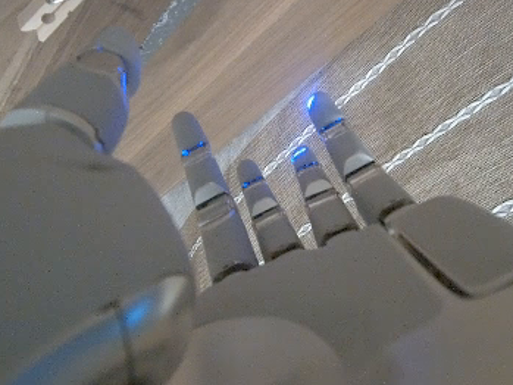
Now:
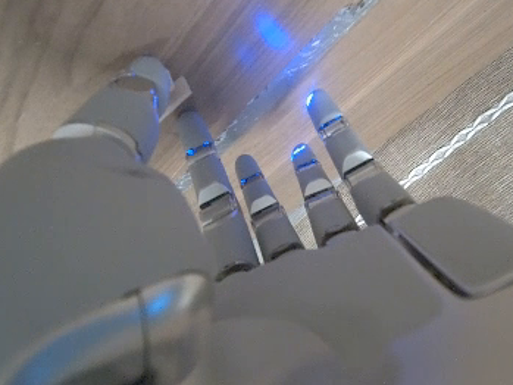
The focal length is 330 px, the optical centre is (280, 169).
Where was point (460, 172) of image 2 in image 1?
[391, 86]
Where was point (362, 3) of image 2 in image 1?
out of view
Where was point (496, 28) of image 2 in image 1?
out of view
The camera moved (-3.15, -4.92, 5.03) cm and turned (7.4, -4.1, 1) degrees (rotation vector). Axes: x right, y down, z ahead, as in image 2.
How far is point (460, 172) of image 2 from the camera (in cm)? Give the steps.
In image 1: (391, 86)
Lens distortion: small, but non-square pixels can throw off triangulation
Depth by eye ≈ 36.5 cm
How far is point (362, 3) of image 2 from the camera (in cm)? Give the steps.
In image 1: out of view, so can't triangulate
Depth by eye ≈ 16.5 cm
